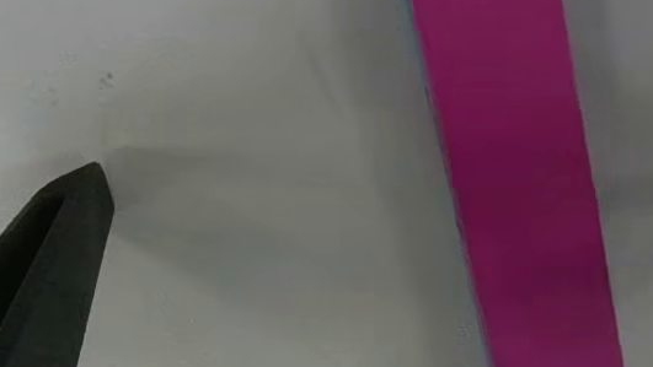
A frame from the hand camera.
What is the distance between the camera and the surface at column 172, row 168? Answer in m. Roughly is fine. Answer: 0.12 meters
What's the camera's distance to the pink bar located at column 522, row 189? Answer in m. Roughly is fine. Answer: 0.11 meters
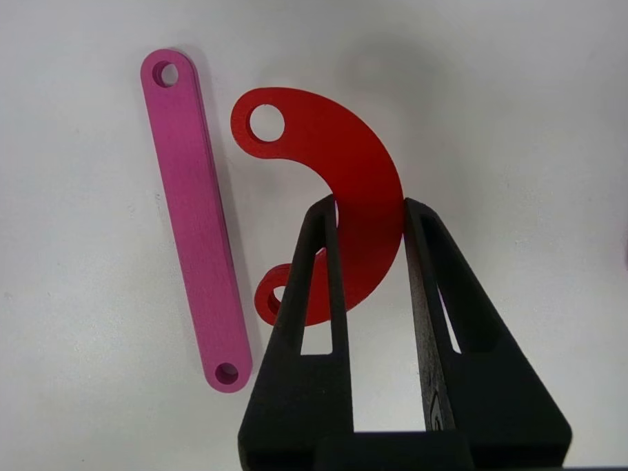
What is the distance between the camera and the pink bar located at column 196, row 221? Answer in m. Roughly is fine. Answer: 0.17 meters
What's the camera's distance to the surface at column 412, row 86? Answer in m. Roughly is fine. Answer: 0.16 meters
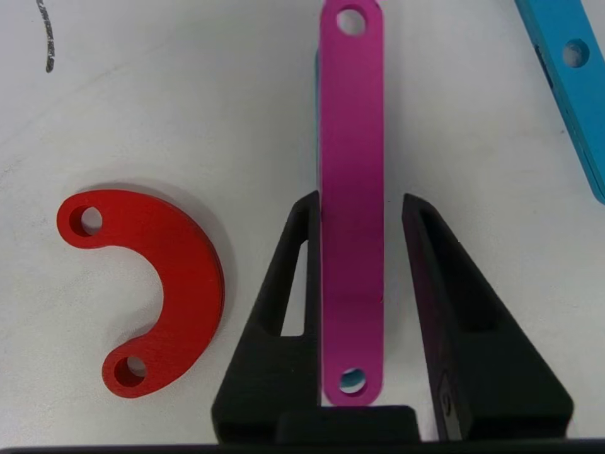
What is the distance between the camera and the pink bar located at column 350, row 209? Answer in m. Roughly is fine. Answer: 0.12 meters
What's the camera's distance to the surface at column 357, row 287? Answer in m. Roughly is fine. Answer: 0.12 meters
